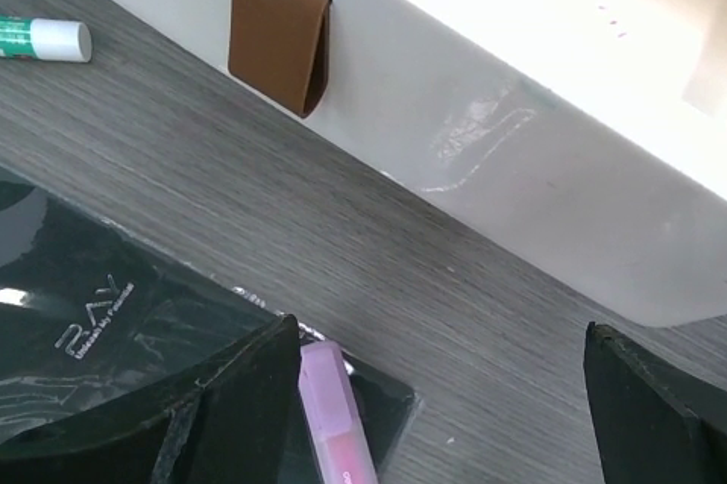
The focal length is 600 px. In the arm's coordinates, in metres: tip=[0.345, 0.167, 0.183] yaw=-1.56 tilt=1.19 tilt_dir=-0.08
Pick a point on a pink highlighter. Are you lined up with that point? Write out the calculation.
Pink highlighter: at (336, 428)
Spot straight below the gripper: (377, 396)
Offset right in the image ~ -0.020 m
Offset up in the image ~ -0.017 m
Image right, in the arm's axes = (cos(yaw), sin(yaw)) = (cos(-1.56), sin(-1.56)) = (0.011, -1.000)
Image up, in the arm's axes = (-sin(yaw), cos(yaw)) = (1.000, 0.011)
Move = offset right * image right + offset up * image up = -0.020 * (0.011, -1.000) + (-0.017) * (1.000, 0.011) = (-0.017, 0.020) m
New position = tip + move = (0.345, 0.167) + (-0.017, 0.020) = (0.328, 0.187) m
Distance to move = sqrt((-0.017)**2 + 0.020**2) = 0.026 m
Lined up (within 0.02 m)? 0.026 >= 0.02, so no
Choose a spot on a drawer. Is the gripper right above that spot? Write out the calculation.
Drawer: at (656, 94)
Spot straight below the gripper: (377, 396)
Offset right in the image ~ 0.027 m
Offset up in the image ~ 0.034 m
Image right, in the arm's axes = (cos(yaw), sin(yaw)) = (cos(-1.56), sin(-1.56)) = (0.011, -1.000)
Image up, in the arm's axes = (-sin(yaw), cos(yaw)) = (1.000, 0.011)
Move = offset right * image right + offset up * image up = 0.027 * (0.011, -1.000) + 0.034 * (1.000, 0.011) = (0.034, -0.027) m
New position = tip + move = (0.345, 0.167) + (0.034, -0.027) = (0.379, 0.140) m
Distance to move = sqrt(0.034**2 + (-0.027)**2) = 0.043 m
Lined up (within 0.02 m)? 0.043 >= 0.02, so no
